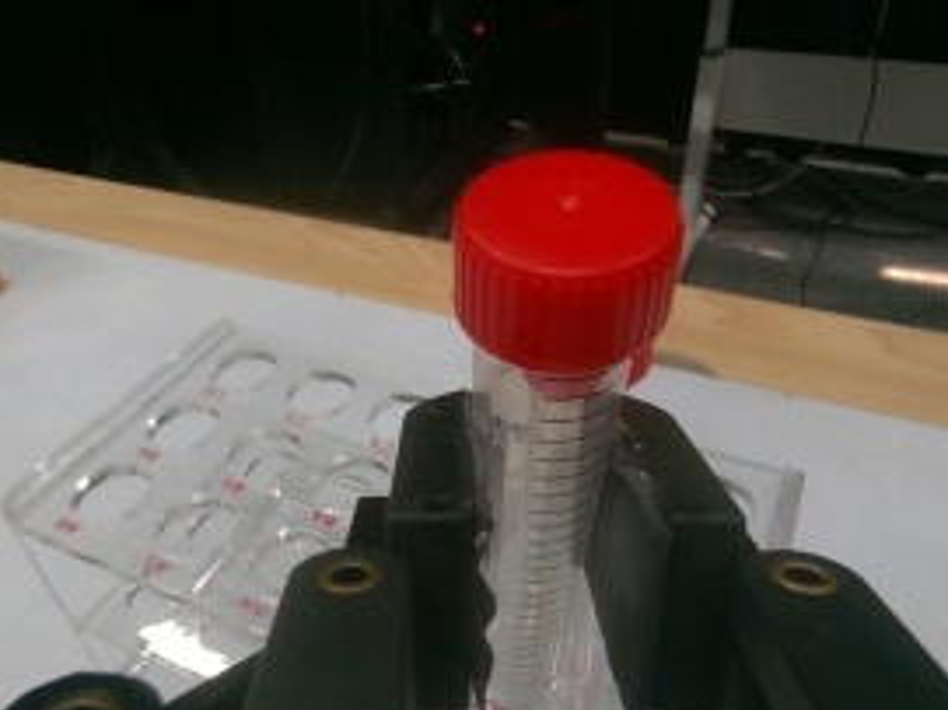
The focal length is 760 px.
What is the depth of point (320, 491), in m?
0.17
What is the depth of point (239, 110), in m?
1.44
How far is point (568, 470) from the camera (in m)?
0.08
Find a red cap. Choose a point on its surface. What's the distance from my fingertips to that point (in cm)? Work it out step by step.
Where the fingertips would meet: at (517, 463), depth ≈ 11.2 cm
Red cap: at (568, 229), depth ≈ 5.4 cm
Ahead = object depth - fingertip depth = 5.4 - 11.2 = -5.8 cm
Right of the fingertips ≈ -0.1 cm
Down from the fingertips ≈ -2.0 cm
Straight-line distance = √(ahead² + right² + down²) = √((-5.8)² + (-0.1)² + (-2.0)²) = 6.1 cm
